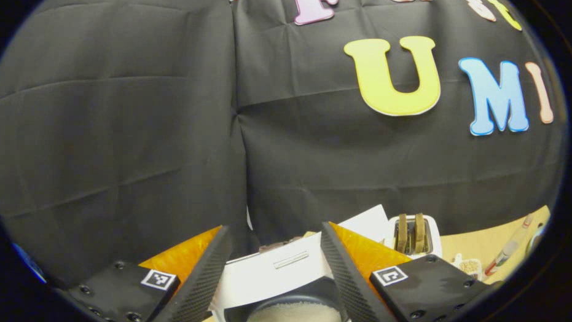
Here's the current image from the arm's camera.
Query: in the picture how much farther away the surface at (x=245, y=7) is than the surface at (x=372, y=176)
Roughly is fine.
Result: about 11 cm
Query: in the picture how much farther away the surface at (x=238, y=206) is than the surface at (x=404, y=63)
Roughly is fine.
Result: about 42 cm
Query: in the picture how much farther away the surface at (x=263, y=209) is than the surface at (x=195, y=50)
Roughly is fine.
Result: about 27 cm
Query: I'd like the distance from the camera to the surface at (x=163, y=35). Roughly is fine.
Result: about 53 cm
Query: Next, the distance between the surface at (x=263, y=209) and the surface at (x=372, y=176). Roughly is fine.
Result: about 55 cm
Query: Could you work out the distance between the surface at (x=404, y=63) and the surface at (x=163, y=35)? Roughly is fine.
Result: about 95 cm
